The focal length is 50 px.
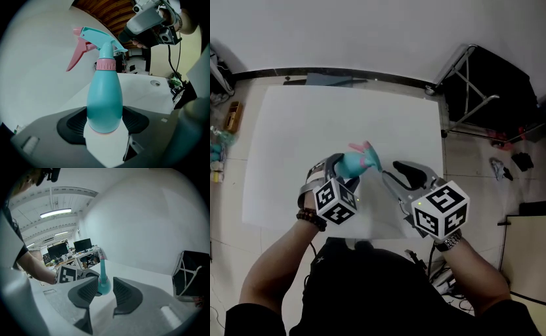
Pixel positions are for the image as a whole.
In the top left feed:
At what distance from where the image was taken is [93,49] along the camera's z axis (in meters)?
1.17

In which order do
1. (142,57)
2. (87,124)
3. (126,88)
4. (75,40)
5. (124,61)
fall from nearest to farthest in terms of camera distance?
(87,124), (126,88), (75,40), (124,61), (142,57)

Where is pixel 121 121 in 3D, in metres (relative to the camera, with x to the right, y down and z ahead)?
(0.060, 0.147, 0.153)

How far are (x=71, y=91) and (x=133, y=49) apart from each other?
470.0cm

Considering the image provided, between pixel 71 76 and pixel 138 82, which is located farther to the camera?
pixel 71 76

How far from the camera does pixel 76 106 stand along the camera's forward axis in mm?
279

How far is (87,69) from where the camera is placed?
1.14 meters

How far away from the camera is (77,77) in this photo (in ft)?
3.25

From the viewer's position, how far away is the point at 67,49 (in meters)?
0.71

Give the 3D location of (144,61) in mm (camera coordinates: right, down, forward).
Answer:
(2297, -1229, 2317)

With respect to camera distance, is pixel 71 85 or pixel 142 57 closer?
pixel 71 85

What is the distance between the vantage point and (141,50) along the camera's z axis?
284.6 centimetres

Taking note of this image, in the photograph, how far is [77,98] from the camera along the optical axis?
339 mm

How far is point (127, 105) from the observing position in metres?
0.20

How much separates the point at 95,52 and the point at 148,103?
58.92 inches

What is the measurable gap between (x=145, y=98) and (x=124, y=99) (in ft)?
0.34

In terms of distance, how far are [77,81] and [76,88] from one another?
169 mm
